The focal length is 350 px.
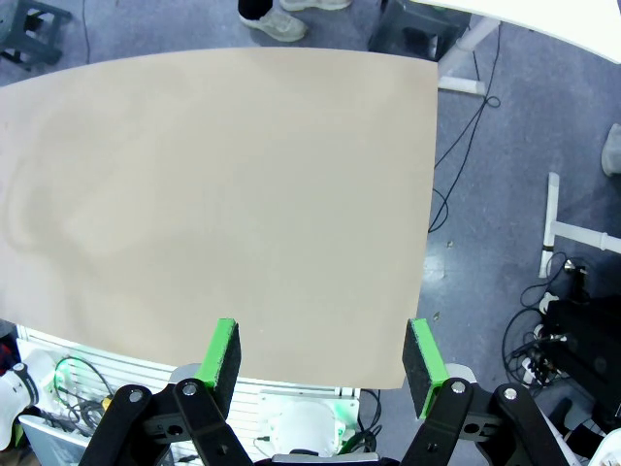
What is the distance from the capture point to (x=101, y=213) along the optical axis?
0.593 metres

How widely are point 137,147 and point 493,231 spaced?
1.434m

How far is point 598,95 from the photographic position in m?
1.286

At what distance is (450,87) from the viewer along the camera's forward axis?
1332mm

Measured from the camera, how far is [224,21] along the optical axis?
134.2cm

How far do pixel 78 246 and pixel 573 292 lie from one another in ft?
6.378

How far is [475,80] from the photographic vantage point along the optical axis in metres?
1.334

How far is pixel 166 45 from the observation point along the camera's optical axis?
4.490 ft

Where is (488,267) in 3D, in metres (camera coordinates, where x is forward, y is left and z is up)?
(1.468, -0.807, -0.122)

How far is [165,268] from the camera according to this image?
0.604 metres

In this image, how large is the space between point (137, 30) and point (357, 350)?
5.623ft

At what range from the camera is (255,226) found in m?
0.584

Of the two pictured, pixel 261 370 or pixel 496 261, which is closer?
pixel 261 370

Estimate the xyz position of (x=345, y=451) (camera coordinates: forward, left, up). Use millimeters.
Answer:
(694, -77, -476)

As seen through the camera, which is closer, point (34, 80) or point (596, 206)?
point (34, 80)

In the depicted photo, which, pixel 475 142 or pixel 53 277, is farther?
pixel 475 142

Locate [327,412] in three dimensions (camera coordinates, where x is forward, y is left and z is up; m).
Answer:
(0.756, -0.037, -0.400)

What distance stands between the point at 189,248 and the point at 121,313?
213 millimetres

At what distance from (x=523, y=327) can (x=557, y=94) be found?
116.8 centimetres

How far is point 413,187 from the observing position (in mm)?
561

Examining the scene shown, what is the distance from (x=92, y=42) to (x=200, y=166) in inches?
60.57
